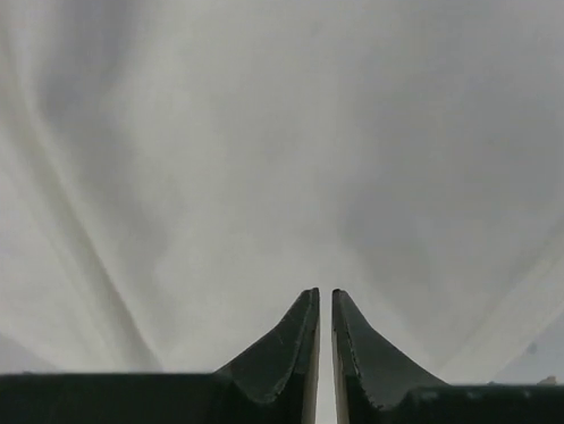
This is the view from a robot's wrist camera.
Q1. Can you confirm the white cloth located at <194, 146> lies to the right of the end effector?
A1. No

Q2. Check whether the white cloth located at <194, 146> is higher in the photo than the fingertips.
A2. Yes

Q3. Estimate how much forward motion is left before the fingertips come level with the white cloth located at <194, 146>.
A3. 4.7 centimetres

